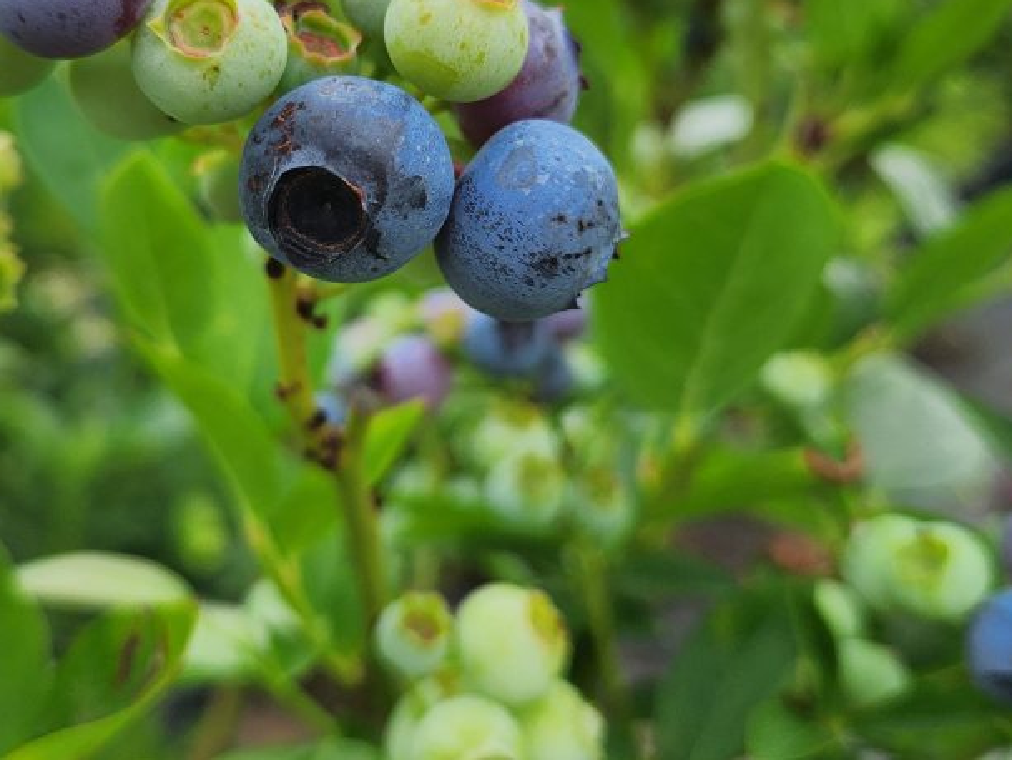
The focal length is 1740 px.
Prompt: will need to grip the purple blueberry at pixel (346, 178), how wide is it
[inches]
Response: 0.6 inches

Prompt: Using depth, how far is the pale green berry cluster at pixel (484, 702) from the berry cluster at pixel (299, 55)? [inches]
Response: 3.2 inches

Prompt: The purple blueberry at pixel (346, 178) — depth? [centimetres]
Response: 12.7 centimetres

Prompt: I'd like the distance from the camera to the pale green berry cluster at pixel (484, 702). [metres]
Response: 0.187 metres

